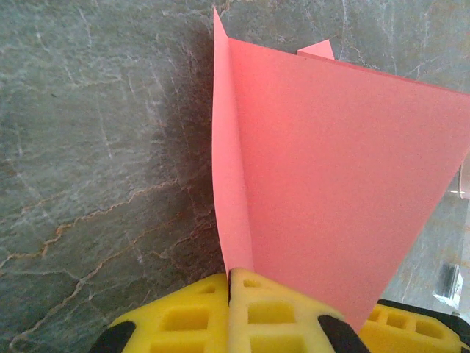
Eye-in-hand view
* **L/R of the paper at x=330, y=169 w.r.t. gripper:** Right.
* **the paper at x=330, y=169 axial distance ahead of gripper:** 2.2 cm.
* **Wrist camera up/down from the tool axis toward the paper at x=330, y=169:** Up.
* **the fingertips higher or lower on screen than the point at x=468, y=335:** Higher.
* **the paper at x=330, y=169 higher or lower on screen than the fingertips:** Higher.
